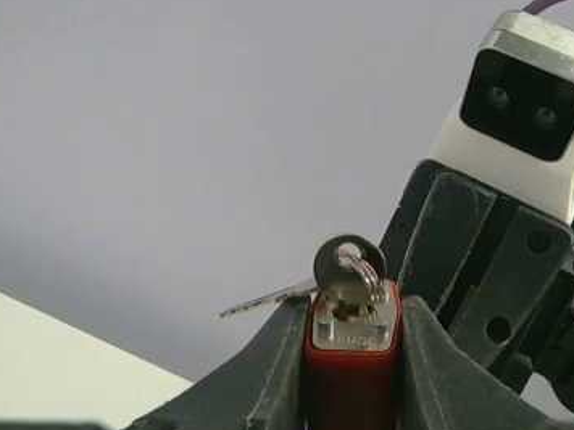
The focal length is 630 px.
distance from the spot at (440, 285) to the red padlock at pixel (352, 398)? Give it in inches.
4 inches
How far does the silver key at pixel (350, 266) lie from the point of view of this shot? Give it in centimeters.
12 centimeters
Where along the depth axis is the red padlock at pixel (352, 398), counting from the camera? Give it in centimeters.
12 centimeters
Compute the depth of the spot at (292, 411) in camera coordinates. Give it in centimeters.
11 centimeters
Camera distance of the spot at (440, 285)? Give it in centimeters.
20 centimeters
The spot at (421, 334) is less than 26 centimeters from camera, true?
yes
